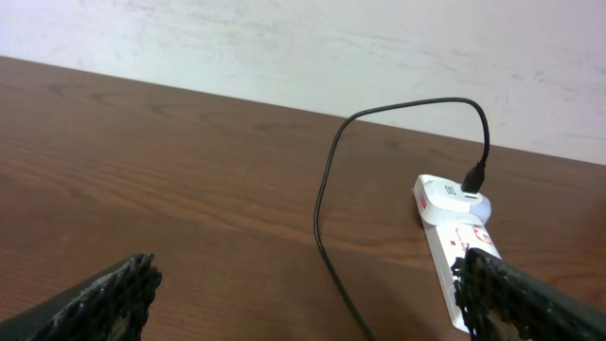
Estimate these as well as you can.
Prompt: How much distance separates the camera from the white adapter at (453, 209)?
(A) 0.12 meters (B) 0.07 meters (C) 0.32 meters (D) 0.19 meters
Response: (C)

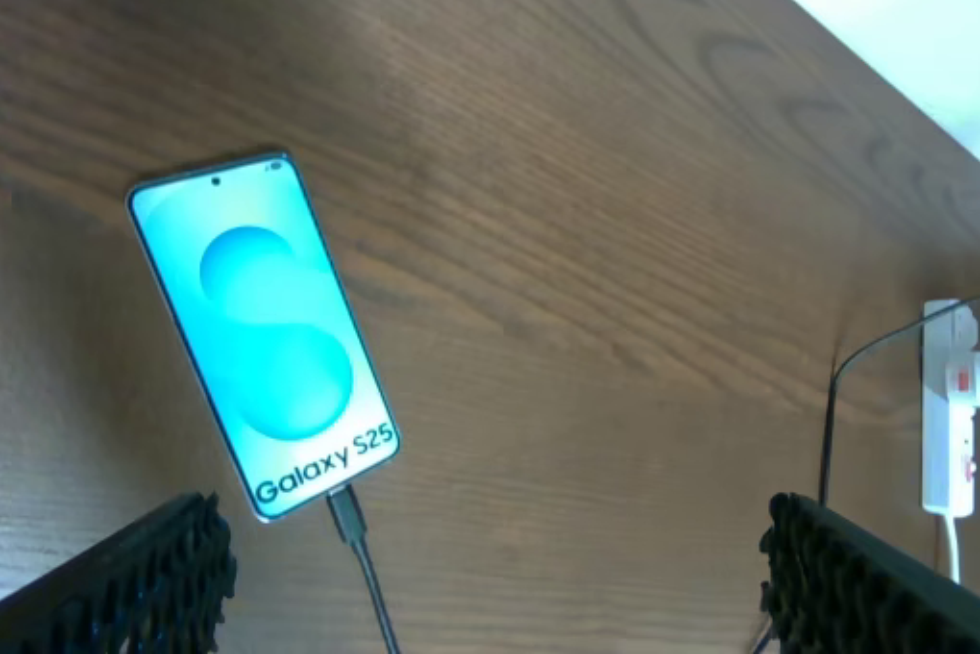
Prompt: How much distance separates the camera from the phone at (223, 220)?
(A) 0.47 meters (B) 0.26 meters
Response: (B)

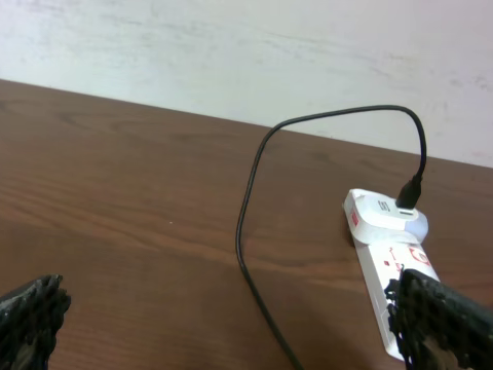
Prompt: How much distance separates the camera from the white adapter at (389, 227)?
(A) 0.19 meters (B) 0.32 meters (C) 0.54 meters (D) 0.11 meters
Response: (B)

